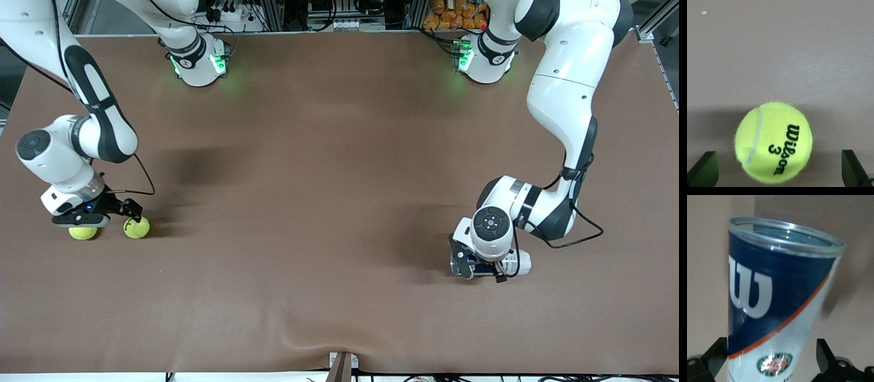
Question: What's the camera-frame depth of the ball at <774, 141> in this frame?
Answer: About 0.166 m.

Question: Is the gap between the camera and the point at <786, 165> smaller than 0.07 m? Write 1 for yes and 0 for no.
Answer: 0

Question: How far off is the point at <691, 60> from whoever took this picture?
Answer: Approximately 0.228 m.

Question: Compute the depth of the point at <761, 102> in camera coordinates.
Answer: Approximately 0.224 m.

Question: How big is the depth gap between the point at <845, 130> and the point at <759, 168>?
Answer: 0.049 m, approximately.

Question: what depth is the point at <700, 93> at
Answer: Approximately 0.226 m.

